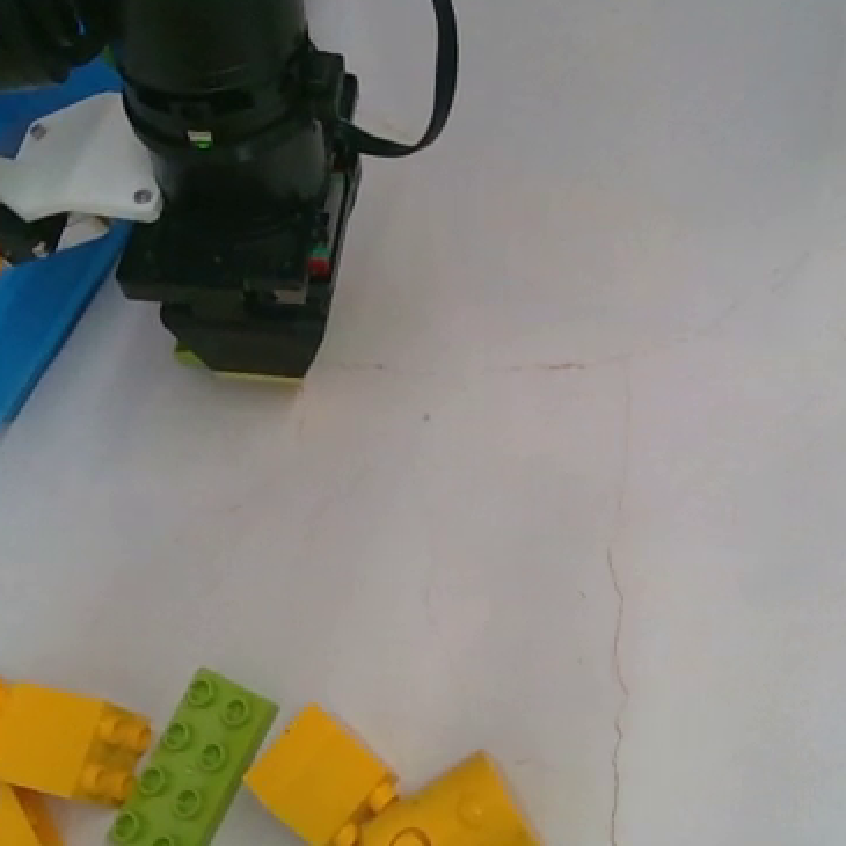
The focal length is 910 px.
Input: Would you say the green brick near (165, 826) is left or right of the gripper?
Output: left
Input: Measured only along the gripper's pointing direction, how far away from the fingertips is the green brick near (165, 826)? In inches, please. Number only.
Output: 5.5
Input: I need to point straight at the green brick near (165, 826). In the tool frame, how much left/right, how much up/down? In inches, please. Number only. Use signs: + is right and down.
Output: [-3.3, 7.1]
